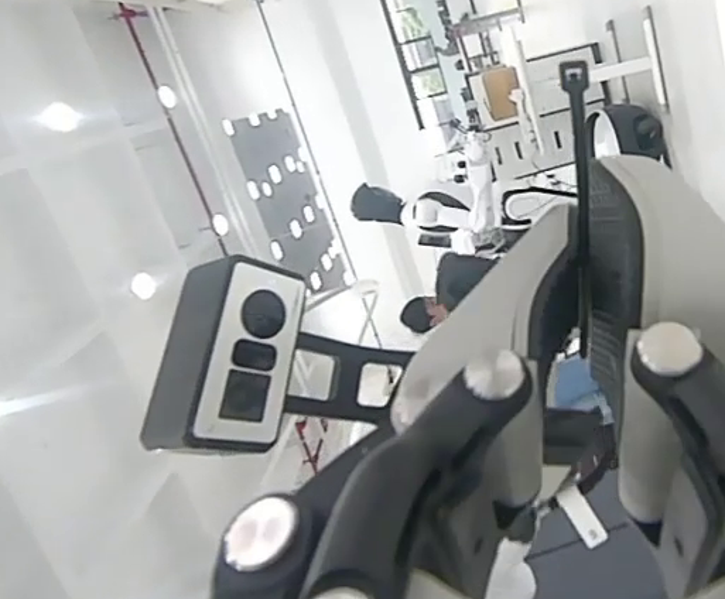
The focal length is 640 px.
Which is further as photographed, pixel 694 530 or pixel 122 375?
pixel 122 375

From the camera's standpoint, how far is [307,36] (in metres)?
6.960

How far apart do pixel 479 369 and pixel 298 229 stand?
7.465 m

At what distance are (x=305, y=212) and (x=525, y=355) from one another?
24.359 ft

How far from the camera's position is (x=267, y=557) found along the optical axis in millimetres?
80

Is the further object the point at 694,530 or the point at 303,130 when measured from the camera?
the point at 303,130

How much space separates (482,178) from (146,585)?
4.274 meters

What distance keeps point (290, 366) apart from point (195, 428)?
0.142 ft

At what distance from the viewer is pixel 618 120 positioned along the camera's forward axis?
2.672 metres

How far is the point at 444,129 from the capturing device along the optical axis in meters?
6.647

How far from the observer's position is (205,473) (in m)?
6.412

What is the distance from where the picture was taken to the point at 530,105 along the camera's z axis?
8.294 feet

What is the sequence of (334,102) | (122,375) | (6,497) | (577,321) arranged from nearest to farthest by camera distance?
(577,321) < (6,497) < (122,375) < (334,102)

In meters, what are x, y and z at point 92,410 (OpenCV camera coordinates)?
(-1.780, 0.719, 5.667)

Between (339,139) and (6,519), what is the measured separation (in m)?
4.099

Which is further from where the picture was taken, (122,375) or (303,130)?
(303,130)

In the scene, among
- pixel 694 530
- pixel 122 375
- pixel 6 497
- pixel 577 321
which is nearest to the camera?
pixel 694 530

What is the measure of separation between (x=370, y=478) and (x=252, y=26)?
25.261 ft

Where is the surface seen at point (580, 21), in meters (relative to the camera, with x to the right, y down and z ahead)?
(1.305, -1.731, 3.561)

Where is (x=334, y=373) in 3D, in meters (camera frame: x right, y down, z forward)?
(-0.008, 0.031, 0.313)

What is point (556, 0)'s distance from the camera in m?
3.995

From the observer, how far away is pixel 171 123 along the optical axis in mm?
7246

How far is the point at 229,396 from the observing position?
0.261m
